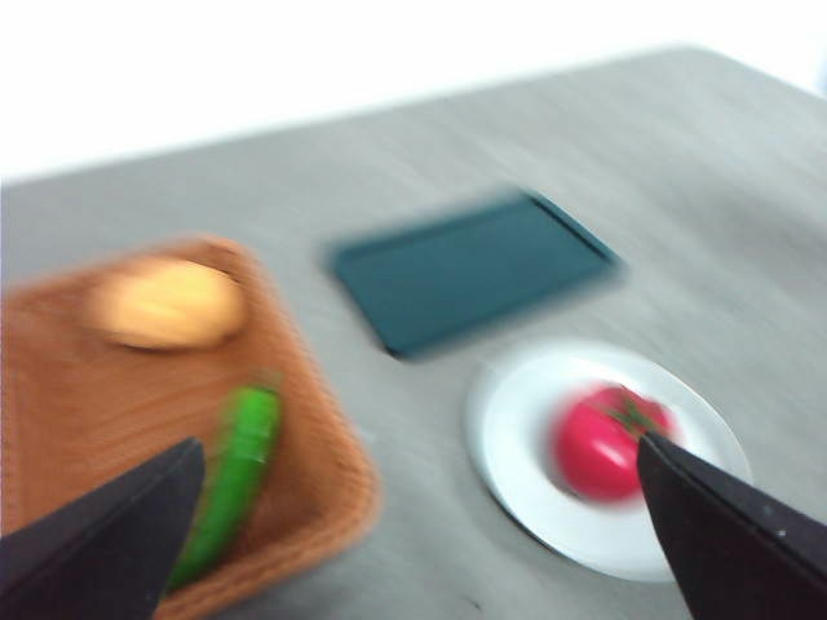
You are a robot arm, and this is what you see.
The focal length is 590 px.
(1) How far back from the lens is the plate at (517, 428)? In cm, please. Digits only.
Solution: 43.9
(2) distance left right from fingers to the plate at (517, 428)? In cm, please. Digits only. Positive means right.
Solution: 6.9
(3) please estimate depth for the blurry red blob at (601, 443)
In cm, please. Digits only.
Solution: 36.2
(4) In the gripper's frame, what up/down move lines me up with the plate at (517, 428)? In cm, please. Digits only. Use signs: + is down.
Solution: 16.5
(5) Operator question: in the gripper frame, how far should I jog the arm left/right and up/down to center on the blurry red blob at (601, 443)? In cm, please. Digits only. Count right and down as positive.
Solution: (10.9, 13.3)
